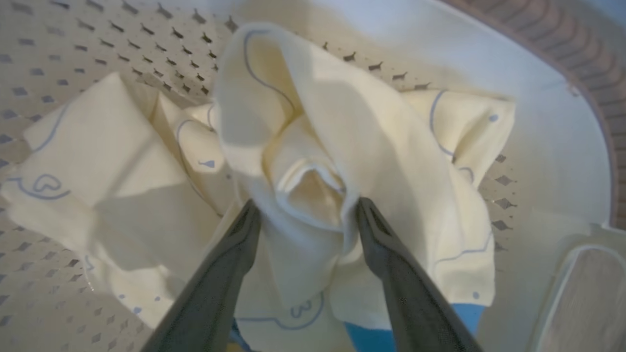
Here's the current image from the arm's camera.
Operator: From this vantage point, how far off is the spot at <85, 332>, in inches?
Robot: Approximately 6.2 in
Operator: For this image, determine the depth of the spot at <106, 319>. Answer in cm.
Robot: Approximately 17.0 cm
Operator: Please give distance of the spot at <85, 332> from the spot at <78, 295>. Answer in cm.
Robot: Approximately 3.1 cm
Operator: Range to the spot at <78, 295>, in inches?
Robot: Approximately 6.8 in
